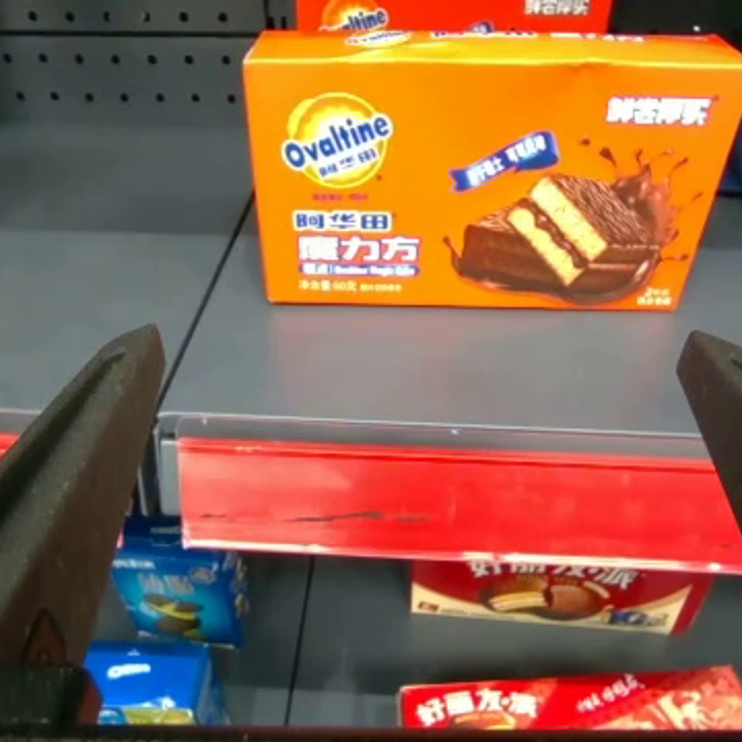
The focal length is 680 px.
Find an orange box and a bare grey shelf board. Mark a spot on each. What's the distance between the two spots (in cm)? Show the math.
Orange box: at (489, 165), depth: about 26.1 cm
Bare grey shelf board: at (374, 650), depth: about 62.6 cm
Offset in the image plane: about 34.4 cm
Depth offset = 62.6 - 26.1 = 36.5 cm
Distance = sqrt(offset in the image plane^2 + depth offset^2) = sqrt(34.4^2 + 36.5^2) = 50.2 cm
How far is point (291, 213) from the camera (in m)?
0.268
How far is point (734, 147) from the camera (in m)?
0.385
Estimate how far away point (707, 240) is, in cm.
35.3
